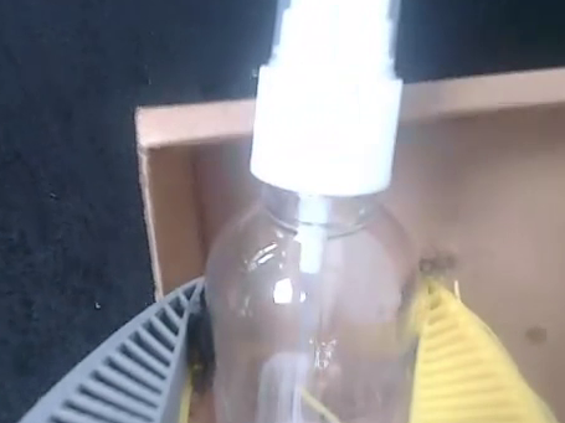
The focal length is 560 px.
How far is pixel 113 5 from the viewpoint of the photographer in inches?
6.35

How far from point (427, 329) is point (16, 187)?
125 mm

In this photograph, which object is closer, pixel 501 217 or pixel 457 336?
pixel 457 336

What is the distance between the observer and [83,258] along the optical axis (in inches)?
6.75

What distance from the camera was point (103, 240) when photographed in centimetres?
17.1

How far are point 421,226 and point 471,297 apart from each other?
2.7 cm

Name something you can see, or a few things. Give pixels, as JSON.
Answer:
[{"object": "clear bottle", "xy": [306, 336]}]

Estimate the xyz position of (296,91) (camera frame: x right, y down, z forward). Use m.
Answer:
(0.002, -0.019, 0.089)

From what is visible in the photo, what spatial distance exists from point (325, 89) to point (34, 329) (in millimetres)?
132

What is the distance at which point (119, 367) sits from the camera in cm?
10.1

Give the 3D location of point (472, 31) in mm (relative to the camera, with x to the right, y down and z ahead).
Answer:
(54, -51, 162)

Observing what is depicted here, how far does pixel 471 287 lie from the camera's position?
173mm

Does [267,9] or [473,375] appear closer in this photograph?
[473,375]

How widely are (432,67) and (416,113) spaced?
5.5cm

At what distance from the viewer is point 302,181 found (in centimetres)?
9.2

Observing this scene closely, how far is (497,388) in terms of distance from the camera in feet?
0.316

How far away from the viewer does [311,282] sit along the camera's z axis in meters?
0.101
